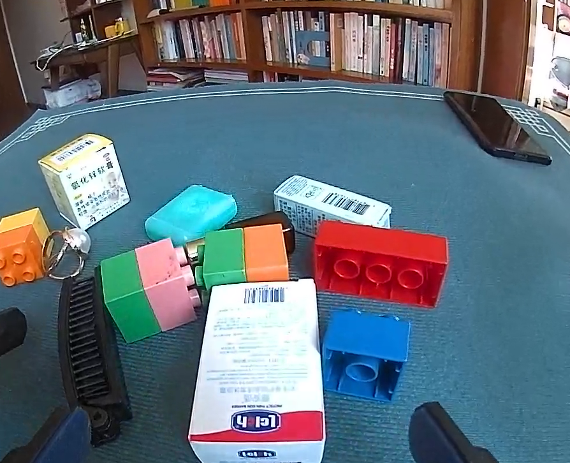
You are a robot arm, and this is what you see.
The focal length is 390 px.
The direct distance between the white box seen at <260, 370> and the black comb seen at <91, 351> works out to 8.3 cm.
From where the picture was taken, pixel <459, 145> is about 33.8 cm away.
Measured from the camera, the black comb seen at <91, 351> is 15.7 cm away.
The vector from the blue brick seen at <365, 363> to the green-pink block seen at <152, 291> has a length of 9.6 cm.
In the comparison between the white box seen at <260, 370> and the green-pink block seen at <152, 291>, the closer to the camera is the white box.
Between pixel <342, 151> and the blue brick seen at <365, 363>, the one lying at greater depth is pixel <342, 151>.
